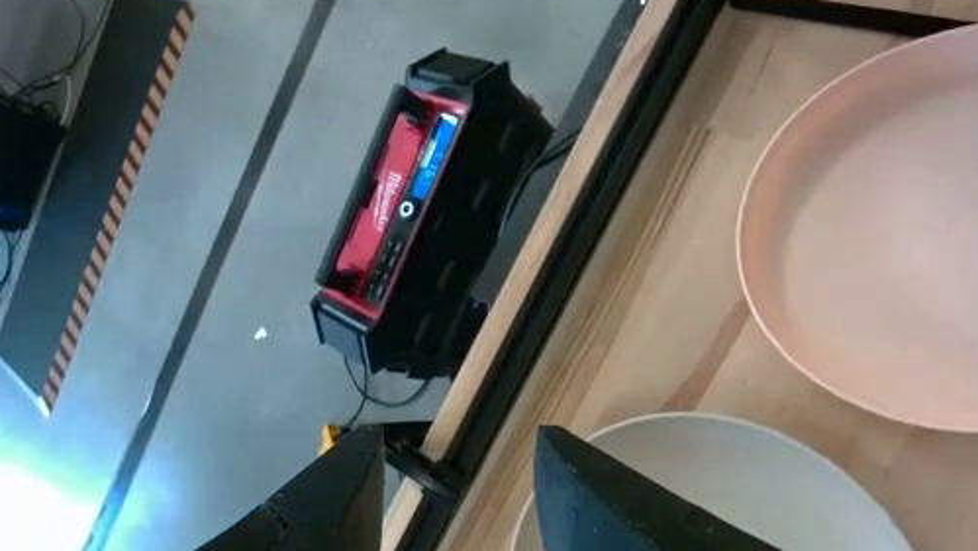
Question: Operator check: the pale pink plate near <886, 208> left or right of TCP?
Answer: right

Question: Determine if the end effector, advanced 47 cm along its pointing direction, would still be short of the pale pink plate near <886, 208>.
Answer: Nope.

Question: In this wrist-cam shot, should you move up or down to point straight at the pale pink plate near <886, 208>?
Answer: up

